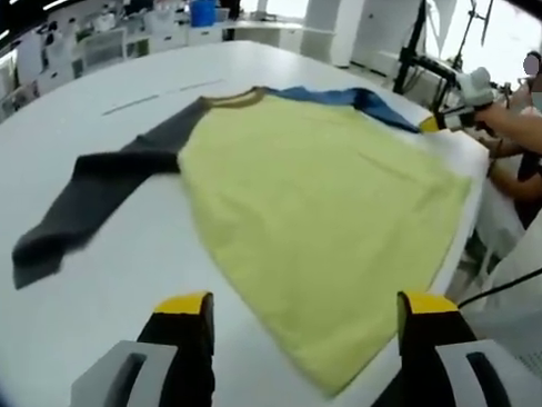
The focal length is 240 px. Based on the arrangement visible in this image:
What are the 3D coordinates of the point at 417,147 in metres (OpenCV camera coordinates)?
(0.259, -0.101, 0.356)

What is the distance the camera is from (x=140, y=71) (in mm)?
566

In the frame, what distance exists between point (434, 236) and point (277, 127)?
0.852ft

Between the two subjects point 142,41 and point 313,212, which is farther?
point 142,41

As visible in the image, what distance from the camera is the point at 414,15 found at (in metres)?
2.738

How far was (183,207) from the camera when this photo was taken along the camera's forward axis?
0.226 m

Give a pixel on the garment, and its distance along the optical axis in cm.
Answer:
[318, 200], 24.1 cm

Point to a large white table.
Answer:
(73, 300)

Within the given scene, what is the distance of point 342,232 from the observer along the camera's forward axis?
0.215 m

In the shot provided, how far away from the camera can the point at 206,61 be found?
0.630 meters

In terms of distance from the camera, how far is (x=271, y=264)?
18.8 centimetres

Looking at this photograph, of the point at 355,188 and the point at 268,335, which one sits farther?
the point at 355,188

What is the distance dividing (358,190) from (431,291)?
5.47 inches

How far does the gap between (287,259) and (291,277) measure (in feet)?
0.054

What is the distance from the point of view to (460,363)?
0.043m

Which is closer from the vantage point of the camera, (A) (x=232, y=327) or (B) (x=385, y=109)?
(A) (x=232, y=327)

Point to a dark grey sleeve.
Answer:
[90,200]

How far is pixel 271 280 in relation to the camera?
178 mm

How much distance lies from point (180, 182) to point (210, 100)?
210mm

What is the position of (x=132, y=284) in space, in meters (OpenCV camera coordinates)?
(-0.117, 0.066, 0.164)
